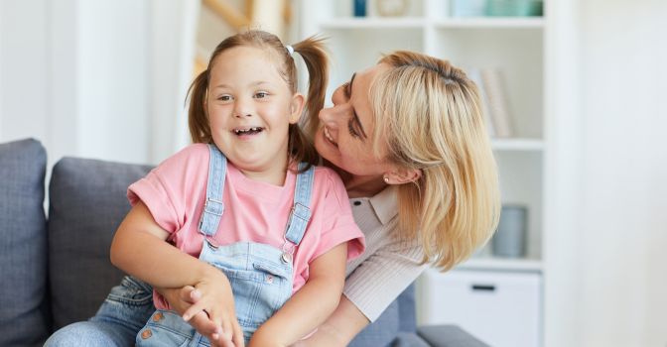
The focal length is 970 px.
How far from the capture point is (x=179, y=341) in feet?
5.22

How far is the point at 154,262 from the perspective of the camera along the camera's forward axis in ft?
5.04

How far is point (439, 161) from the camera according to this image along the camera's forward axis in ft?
5.54

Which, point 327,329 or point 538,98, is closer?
point 327,329

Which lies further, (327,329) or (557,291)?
(557,291)

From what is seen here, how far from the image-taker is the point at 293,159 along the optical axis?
1802 millimetres

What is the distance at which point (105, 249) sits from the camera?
2.13m

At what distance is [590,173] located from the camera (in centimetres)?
386

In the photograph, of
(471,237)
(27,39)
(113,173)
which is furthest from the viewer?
(27,39)

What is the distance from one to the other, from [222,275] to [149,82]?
2.73m

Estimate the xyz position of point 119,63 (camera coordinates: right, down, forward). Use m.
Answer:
(-0.86, -0.44, 3.89)

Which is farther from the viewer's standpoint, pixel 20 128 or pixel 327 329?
pixel 20 128

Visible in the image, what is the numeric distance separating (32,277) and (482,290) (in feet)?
6.32

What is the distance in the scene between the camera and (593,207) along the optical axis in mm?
3871

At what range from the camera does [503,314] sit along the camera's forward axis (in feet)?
11.7

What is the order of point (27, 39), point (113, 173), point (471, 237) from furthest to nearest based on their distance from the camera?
point (27, 39)
point (113, 173)
point (471, 237)

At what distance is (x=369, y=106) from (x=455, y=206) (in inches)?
9.2

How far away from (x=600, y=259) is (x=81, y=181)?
7.81 feet

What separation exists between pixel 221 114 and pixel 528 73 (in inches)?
96.0

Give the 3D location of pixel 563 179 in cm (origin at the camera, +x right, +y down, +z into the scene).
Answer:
(86, 2, 362)

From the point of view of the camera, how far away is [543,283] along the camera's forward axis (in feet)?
11.8

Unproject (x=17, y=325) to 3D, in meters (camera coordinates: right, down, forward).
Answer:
(-0.67, 0.32, 2.07)

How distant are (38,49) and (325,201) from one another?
2.18m
